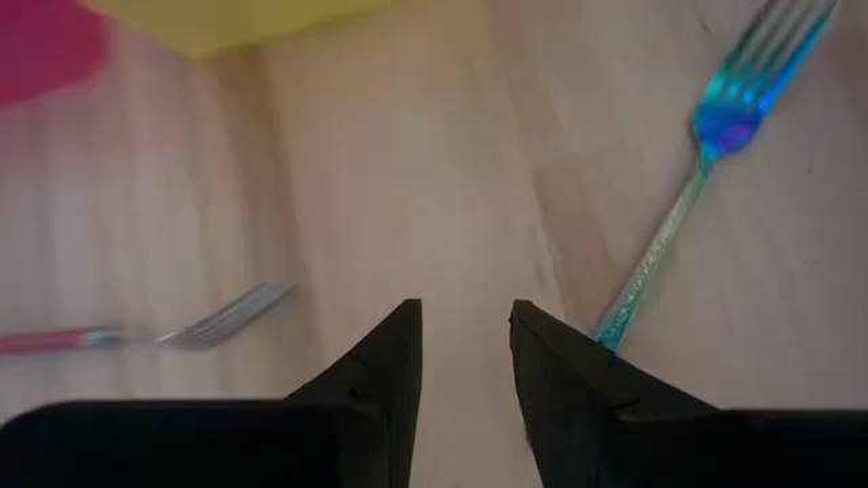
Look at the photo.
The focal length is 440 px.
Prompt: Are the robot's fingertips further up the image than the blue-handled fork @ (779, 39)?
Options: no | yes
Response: no

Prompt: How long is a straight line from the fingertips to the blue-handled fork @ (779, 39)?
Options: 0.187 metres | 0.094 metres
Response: 0.187 metres

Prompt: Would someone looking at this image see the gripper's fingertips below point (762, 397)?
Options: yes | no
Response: no

